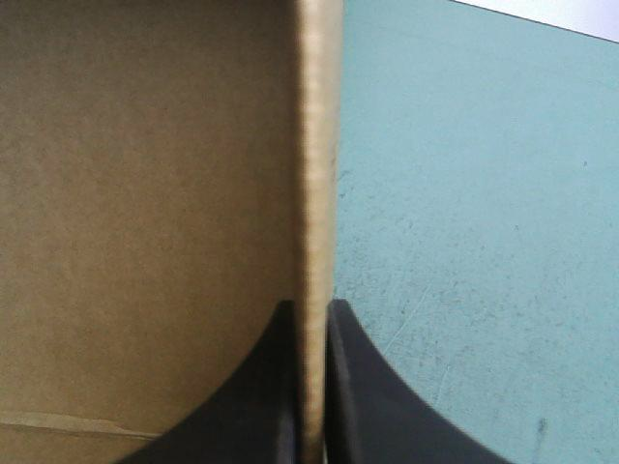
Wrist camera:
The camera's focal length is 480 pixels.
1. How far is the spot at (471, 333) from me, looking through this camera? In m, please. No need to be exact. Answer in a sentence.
The distance from the camera to the spot at (471, 333) is 0.36 metres.
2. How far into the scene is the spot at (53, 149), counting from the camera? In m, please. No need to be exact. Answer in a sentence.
The z-distance from the camera to the spot at (53, 149) is 0.16 metres.
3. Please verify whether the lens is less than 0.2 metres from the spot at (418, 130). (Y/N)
N
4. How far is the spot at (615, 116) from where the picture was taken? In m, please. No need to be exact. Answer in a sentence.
From where the picture was taken, the spot at (615, 116) is about 0.43 metres away.
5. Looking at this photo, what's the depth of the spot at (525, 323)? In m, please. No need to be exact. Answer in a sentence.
Relative to the camera, the spot at (525, 323) sits at a depth of 0.36 metres.
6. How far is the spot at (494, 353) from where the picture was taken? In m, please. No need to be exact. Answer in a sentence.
The spot at (494, 353) lies at roughly 0.35 metres from the camera.
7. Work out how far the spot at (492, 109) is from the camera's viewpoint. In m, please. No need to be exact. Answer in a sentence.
The depth of the spot at (492, 109) is 0.43 metres.
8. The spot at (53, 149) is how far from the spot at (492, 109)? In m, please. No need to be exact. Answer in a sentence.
Measured point to point, the spot at (492, 109) and the spot at (53, 149) are 0.37 metres apart.
